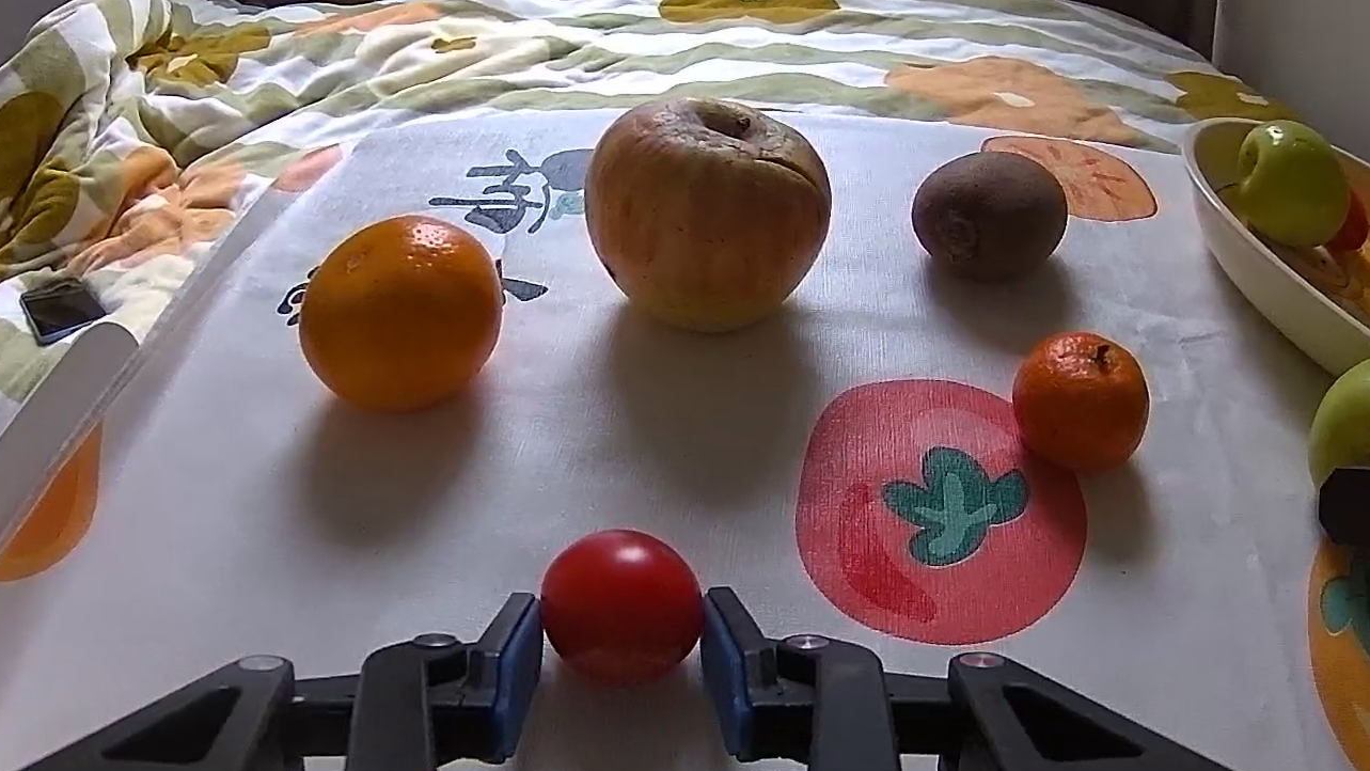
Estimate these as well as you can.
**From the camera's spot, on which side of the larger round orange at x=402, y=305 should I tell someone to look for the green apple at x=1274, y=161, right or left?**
right

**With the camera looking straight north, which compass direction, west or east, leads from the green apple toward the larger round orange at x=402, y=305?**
west

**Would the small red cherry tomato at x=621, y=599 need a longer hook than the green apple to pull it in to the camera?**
no

